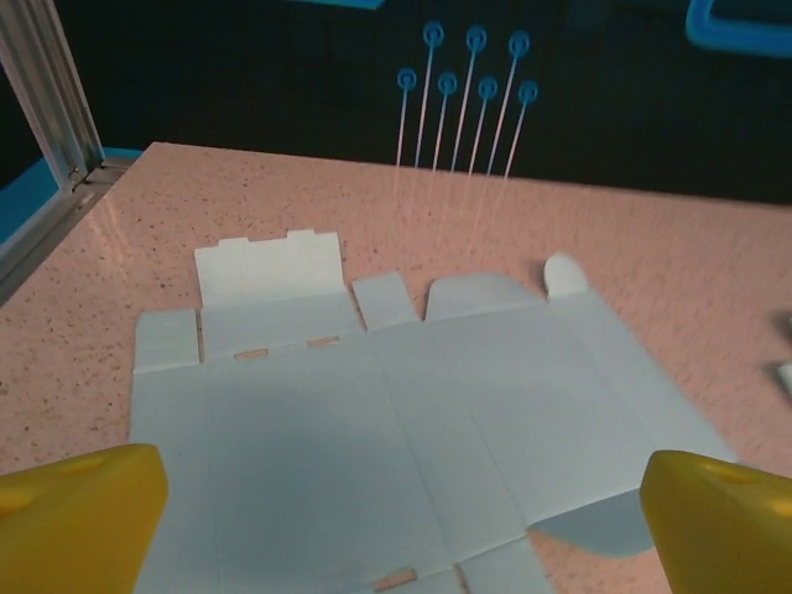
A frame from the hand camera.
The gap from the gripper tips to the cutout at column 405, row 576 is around 5.9 inches.
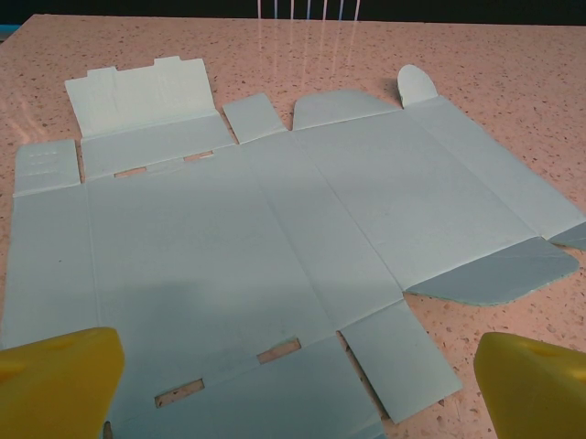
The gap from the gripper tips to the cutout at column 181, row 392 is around 3.2 inches.
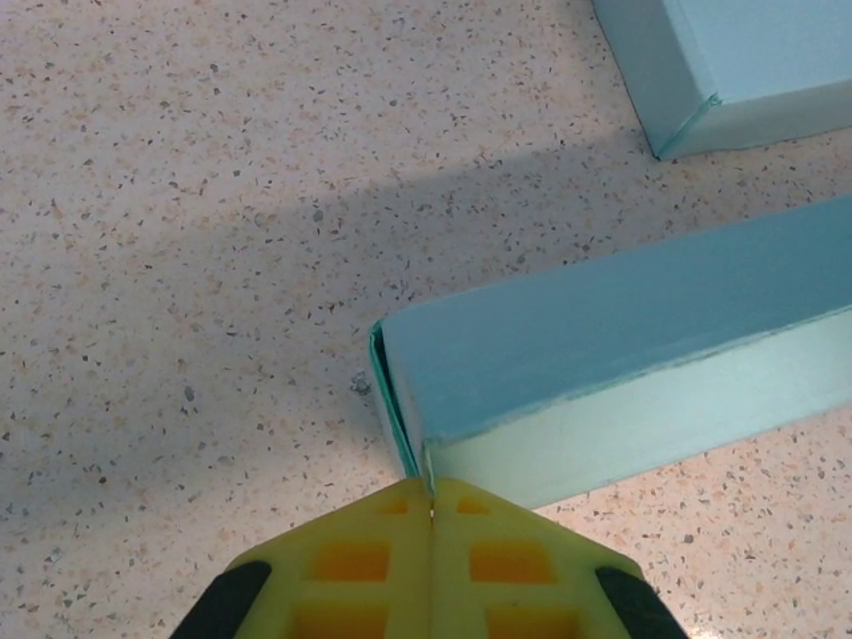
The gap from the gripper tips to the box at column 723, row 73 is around 7.9 inches.
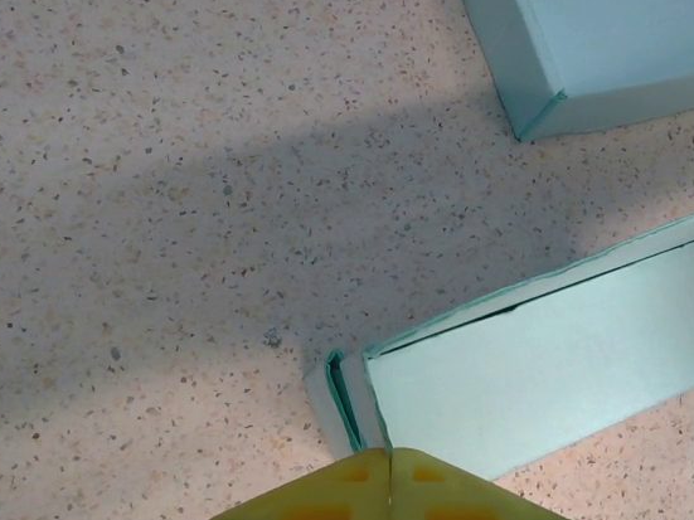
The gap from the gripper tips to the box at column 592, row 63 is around 8.8 inches.
